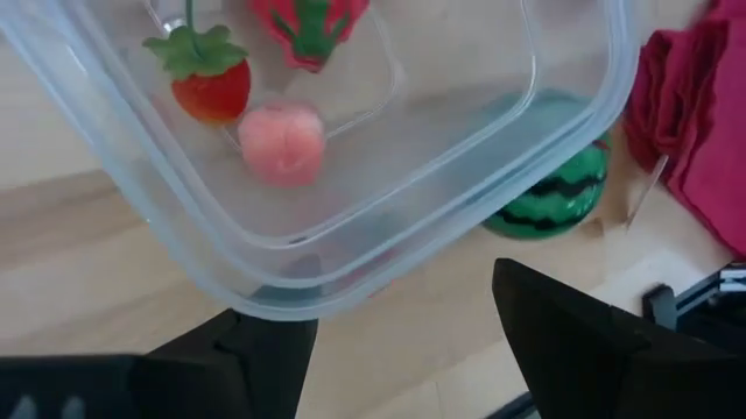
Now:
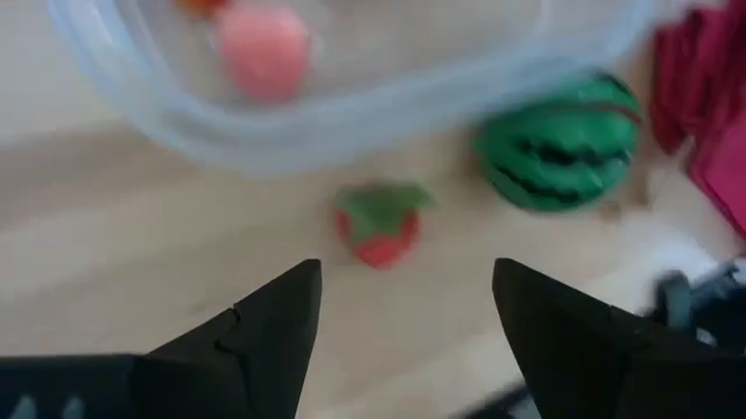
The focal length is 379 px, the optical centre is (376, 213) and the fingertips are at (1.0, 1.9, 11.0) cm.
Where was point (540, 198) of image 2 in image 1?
[519, 227]
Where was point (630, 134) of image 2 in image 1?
[600, 161]
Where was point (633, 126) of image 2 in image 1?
[603, 153]
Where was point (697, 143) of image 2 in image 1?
[672, 160]
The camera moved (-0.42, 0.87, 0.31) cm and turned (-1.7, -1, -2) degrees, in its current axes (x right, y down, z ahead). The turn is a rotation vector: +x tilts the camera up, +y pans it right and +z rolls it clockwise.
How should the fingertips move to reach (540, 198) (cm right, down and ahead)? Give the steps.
In image 1: (519, 227)
Lens distortion: small
Without the rotation = (519, 227) rotated by (1.7, 1, 2) degrees = (526, 221)
Disparity in y = 221 - 198 = 23 px
Pixels from centre = 221 - 213 = 8 px
Depth = (focal length × move down - pixels from centre × move ahead) / disparity = (379 × 0.87 - 8 × 0.31) / 23 = (329.73 - 2.48) / 23 = 327.25 / 23 = 14.2 cm
Right of the camera = (x - centre x) × depth / focal length = (540 - 376) × 14.2 / 379 = 6.1 cm
Down from the camera = (y - centre y) × depth / focal length = (198 - 213) × 14.2 / 379 = -0.6 cm
Offset = (right, down, depth) - fingertips = (6.1, -0.6, 14.2) - (1.0, 1.9, 11.0) = (5.1, -2.5, 3.2) cm
Between the fingers? no
